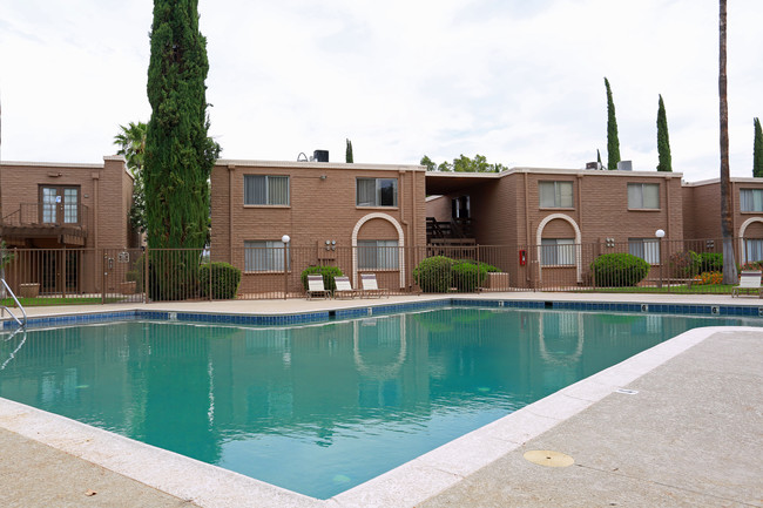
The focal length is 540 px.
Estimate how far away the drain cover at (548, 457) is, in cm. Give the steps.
Edge pixels: (522, 455), (574, 462)
Real span ≈ 30.6 cm
Span in the image = √((574 − 522)² + (462 − 455)²) = 52 px
Depth = focal length × real span / span in the image = 540 × 30.6 / 52 = 317.8 cm
